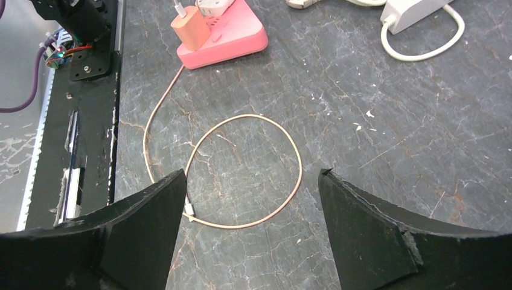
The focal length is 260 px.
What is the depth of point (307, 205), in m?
0.30
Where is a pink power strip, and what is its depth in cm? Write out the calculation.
Location: (239, 38)
Edges: (183, 63), (258, 19)
Size in pixels = sqrt((258 - 183)^2 + (63 - 19)^2) = 87 px
Real size ≈ 12.7 cm
Distance from the camera = focal length * real size / size in pixels = 260 * 12.7 / 87 = 38.0 cm
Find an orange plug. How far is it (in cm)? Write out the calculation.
Location: (191, 28)
Edges: (178, 37), (204, 20)
Size in pixels = sqrt((204 - 178)^2 + (37 - 20)^2) = 31 px
Real size ≈ 4.3 cm
Distance from the camera = focal length * real size / size in pixels = 260 * 4.3 / 31 = 36.1 cm
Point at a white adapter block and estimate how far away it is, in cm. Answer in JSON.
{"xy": [413, 11], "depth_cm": 34.6}
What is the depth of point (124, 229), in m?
0.08
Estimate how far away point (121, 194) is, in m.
0.34
